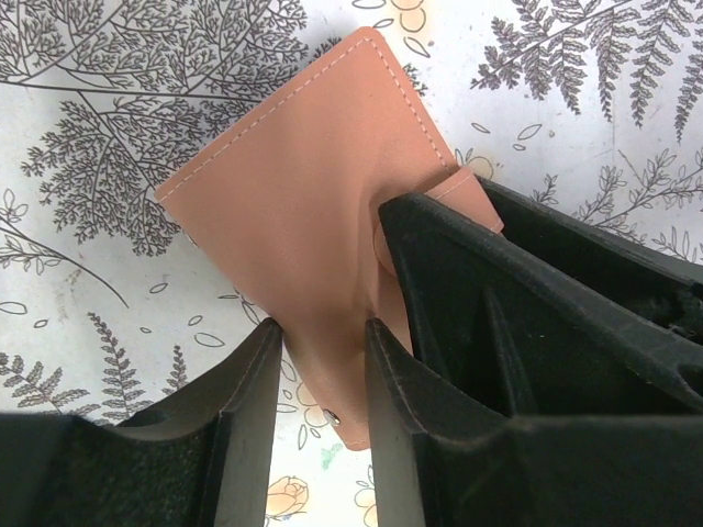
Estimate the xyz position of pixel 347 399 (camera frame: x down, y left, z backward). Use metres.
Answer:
(0.044, 0.001, -0.153)

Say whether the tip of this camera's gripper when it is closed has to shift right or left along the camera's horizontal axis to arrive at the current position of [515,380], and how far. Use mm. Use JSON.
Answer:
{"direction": "right", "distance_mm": 48}

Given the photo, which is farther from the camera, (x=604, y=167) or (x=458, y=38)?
(x=604, y=167)

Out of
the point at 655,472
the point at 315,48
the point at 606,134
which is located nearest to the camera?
the point at 655,472

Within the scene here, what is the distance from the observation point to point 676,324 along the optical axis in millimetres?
128

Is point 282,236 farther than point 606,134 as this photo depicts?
No

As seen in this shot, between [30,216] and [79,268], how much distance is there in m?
0.02

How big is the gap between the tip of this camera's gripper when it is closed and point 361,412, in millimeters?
32

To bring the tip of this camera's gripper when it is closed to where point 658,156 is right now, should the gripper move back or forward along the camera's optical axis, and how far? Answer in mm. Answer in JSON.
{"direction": "forward", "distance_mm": 26}

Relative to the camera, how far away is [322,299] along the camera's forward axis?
0.458 feet

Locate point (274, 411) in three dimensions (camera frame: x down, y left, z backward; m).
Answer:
(0.038, 0.020, -0.120)

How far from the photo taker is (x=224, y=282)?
15.1cm

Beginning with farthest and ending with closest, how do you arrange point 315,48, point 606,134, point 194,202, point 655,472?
point 606,134, point 315,48, point 194,202, point 655,472

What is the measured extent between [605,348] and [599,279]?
4.4cm

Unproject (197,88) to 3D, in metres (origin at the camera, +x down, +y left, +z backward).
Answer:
(-0.051, 0.045, -0.137)

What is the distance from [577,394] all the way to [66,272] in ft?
0.47

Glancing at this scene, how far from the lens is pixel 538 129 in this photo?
16.3 cm

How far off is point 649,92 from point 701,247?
0.07 m

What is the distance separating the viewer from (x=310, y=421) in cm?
16.9

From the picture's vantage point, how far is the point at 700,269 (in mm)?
133

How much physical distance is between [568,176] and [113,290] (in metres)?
0.16

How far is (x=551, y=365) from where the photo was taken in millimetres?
109

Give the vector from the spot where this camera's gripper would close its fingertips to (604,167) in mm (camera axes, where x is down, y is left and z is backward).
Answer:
(-55, -98, -23)

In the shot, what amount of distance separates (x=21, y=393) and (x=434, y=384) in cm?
13.4

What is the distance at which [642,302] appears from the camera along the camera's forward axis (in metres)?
0.13

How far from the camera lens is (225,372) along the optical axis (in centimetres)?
9.6

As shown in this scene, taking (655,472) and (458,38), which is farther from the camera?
(458,38)
